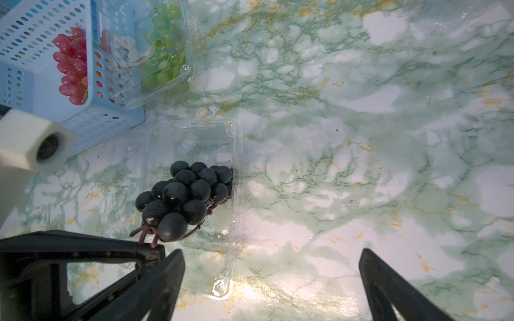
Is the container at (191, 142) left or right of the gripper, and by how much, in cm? Left 12 centimetres
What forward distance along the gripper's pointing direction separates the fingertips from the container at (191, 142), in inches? About 7 inches
